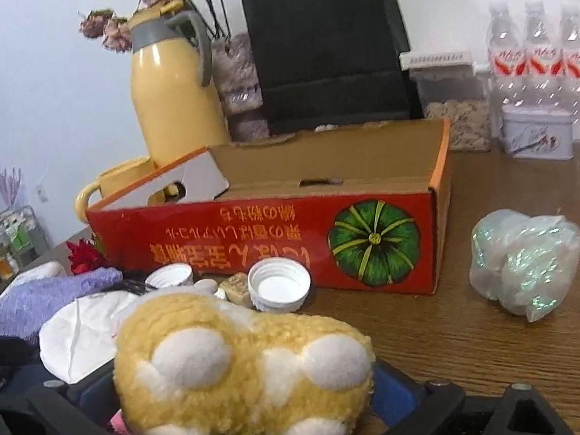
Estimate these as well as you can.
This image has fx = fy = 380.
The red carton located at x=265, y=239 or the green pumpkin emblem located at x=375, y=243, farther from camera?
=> The red carton
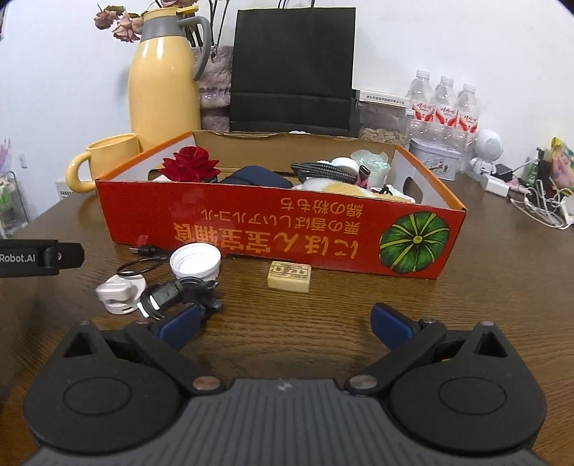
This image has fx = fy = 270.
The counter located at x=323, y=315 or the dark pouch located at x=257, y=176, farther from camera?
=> The dark pouch
